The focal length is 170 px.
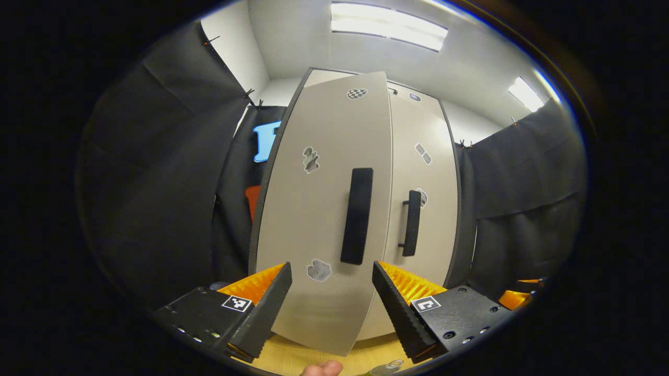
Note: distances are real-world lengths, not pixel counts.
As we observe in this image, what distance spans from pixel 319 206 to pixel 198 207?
2.686 ft

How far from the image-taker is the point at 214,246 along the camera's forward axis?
82.7 cm

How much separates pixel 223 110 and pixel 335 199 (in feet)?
3.163

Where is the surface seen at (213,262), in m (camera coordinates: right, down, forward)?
(-0.823, 0.538, 0.789)

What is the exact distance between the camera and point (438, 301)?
0.204ft

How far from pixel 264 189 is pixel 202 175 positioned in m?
0.663

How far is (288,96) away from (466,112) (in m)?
2.280

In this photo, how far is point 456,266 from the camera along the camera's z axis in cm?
93.8

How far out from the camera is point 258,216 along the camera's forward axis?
342 millimetres

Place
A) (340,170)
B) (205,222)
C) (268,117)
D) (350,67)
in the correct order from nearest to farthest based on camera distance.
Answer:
(340,170)
(205,222)
(268,117)
(350,67)

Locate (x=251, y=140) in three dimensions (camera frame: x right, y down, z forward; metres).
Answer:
(-0.607, -0.403, 1.032)

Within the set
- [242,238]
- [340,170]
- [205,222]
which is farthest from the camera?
[242,238]

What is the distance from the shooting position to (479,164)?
99.0cm

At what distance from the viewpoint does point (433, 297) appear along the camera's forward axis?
6.8 centimetres

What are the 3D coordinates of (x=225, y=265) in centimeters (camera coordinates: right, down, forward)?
(-74.9, 55.9, 83.0)

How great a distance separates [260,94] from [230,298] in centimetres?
218.4

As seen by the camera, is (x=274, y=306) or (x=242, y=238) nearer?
(x=274, y=306)

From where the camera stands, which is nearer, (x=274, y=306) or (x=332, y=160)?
(x=274, y=306)

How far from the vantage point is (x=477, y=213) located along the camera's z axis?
3.229 feet

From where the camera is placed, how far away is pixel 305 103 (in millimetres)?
394

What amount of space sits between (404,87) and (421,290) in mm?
690

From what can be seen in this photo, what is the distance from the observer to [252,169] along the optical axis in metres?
1.013

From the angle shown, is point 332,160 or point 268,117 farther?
point 268,117
